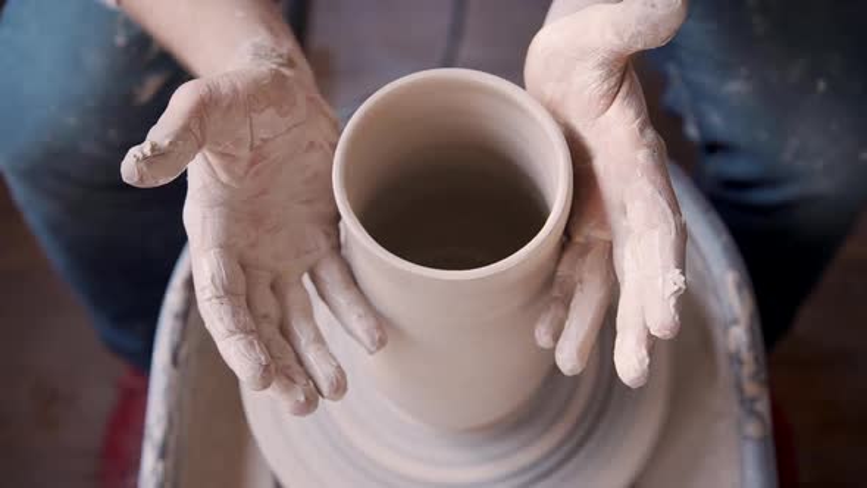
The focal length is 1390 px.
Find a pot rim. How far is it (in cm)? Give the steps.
Position in the image: (515, 97)
Edges: (332, 183), (570, 162)
Size in the image = sqrt((570 - 332)^2 + (183 - 162)^2) = 239 px
Actual size ≈ 10.7 cm
Distance from the camera = focal length * actual size / size in the image = 1390 * 10.7 / 239 = 62.2 cm
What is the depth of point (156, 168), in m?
0.60
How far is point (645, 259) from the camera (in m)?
0.63
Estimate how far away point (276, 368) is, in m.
0.69
